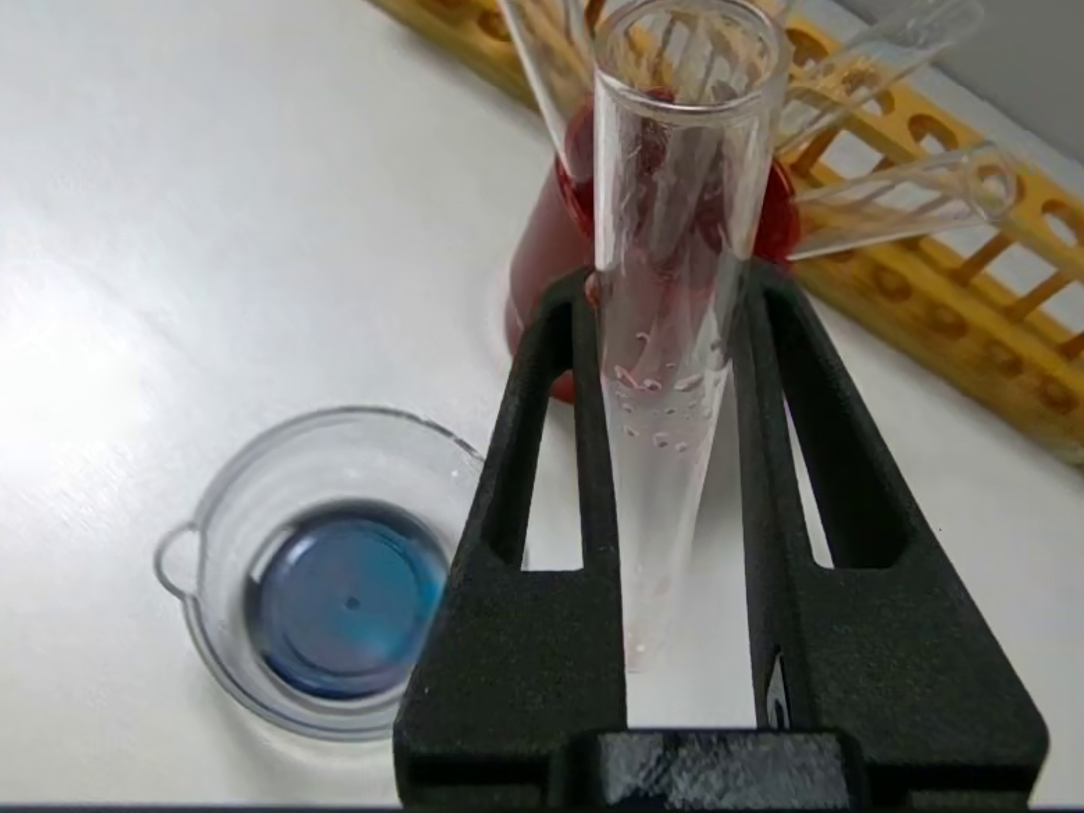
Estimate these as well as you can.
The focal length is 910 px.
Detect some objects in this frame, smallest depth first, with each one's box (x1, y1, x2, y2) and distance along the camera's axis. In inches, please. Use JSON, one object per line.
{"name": "glass bowl", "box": [154, 406, 482, 742], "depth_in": 10.5}
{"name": "red cup", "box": [506, 107, 802, 403], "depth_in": 10.8}

